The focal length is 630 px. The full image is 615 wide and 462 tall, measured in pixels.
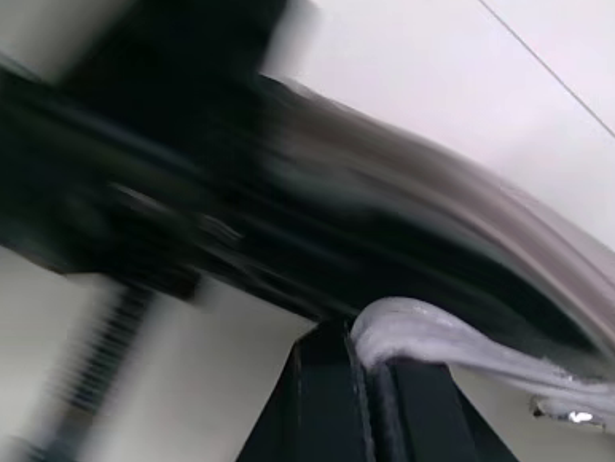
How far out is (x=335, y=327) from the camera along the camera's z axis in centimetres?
8.4

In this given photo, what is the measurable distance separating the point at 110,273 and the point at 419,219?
5.1 centimetres

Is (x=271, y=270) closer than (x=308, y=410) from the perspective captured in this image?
No

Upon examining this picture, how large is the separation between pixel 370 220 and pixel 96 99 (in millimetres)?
44

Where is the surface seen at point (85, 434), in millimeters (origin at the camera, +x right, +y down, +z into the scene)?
(-40, 37, 110)

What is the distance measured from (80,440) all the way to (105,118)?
0.060 meters

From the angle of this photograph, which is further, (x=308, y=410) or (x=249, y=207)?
(x=249, y=207)

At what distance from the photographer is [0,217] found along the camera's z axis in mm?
92

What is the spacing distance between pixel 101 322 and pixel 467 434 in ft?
0.219

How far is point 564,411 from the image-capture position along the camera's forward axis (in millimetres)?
90

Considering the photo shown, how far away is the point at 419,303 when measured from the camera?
0.294ft

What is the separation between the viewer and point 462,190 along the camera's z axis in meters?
0.103

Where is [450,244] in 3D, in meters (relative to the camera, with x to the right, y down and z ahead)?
(0.022, 0.002, 0.100)

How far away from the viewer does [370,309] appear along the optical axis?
8.7 centimetres

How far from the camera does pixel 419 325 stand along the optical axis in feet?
0.275

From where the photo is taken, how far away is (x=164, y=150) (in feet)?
0.284

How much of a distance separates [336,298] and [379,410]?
3.5 cm

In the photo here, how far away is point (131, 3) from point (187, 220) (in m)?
0.030

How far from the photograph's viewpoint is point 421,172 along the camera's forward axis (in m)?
0.104

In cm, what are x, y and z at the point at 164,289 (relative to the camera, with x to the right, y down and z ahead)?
(-2.4, 1.0, 10.7)
